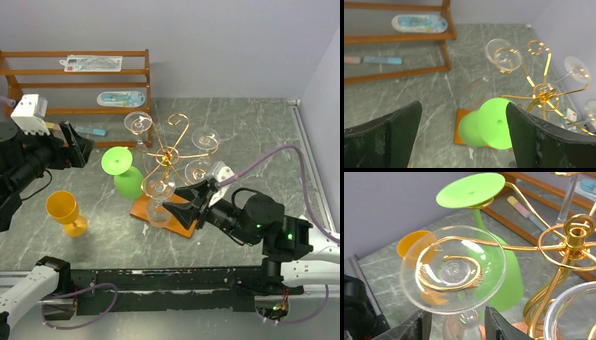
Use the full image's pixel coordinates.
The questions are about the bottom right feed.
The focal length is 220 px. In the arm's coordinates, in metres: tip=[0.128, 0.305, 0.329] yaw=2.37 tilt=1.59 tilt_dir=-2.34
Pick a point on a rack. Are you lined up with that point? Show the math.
Rack: at (575, 232)
Where the gripper would land if it went straight down: (458, 312)
Gap right in the image ≈ 0.093 m
Gap up in the image ≈ 0.061 m
Image right, in the arm's axes = (cos(yaw), sin(yaw)) = (cos(2.37), sin(2.37)) = (-0.717, 0.697)
Image up, in the arm's axes = (-sin(yaw), cos(yaw)) = (-0.697, -0.717)
Move = gap right × image right + gap up × image up = 0.093 × (-0.717, 0.697) + 0.061 × (-0.697, -0.717) = (-0.109, 0.021) m
Goal = tip + move = (0.128, 0.305) + (-0.109, 0.021) = (0.019, 0.326) m
Distance to move = √((-0.109)² + 0.021²) = 0.111 m
Lined up (within 0.02 m)? 0.111 ≥ 0.02, so no
